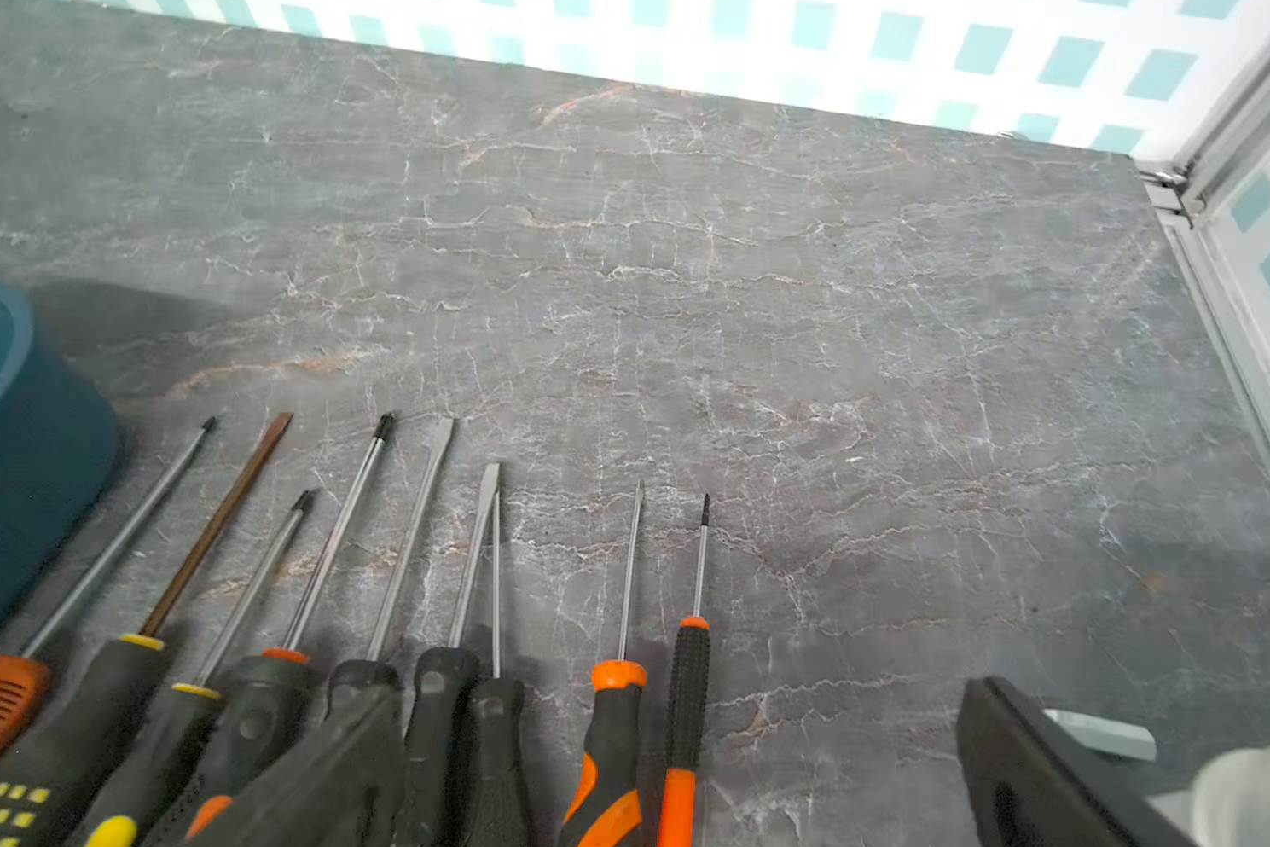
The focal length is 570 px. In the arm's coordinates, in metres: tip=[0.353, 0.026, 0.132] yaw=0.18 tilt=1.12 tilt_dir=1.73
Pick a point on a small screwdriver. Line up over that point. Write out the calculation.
Small screwdriver: pixel (687, 694)
Going straight down, the gripper lands at: (664, 798)
Gap right in the picture ≈ 0.007 m
Gap up in the picture ≈ 0.028 m
Picture right, in the arm's axes = (cos(yaw), sin(yaw)) = (cos(0.18), sin(0.18)) = (0.984, 0.179)
Picture up, in the arm's axes = (-sin(yaw), cos(yaw)) = (-0.179, 0.984)
Move = gap right · picture right + gap up · picture up = 0.007 · (0.984, 0.179) + 0.028 · (-0.179, 0.984) = (0.002, 0.029) m
Goal = tip + move = (0.353, 0.026) + (0.002, 0.029) = (0.355, 0.055) m
Length of the move = √(0.002² + 0.029²) = 0.029 m
Lined up before moving (within 0.02 m)? 0.029 ≥ 0.02, so no
